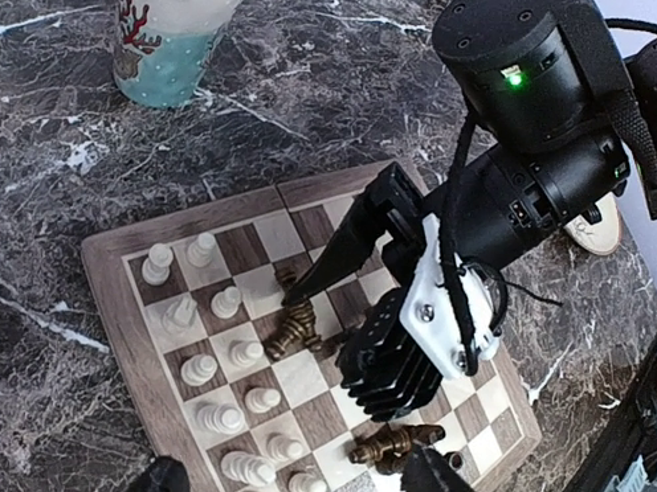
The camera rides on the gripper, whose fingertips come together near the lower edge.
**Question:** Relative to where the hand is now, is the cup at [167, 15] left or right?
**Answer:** Left.

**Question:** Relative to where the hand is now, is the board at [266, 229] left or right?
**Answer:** Left.

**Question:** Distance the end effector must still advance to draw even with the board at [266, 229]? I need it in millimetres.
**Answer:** Around 224 millimetres.

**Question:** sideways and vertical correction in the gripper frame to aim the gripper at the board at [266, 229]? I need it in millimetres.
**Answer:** Left: 17 millimetres / down: 36 millimetres.

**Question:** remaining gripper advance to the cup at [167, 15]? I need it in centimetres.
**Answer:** Around 22.3 centimetres.

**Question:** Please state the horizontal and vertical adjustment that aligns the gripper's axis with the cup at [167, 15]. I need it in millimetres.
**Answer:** Left: 77 millimetres / up: 108 millimetres.

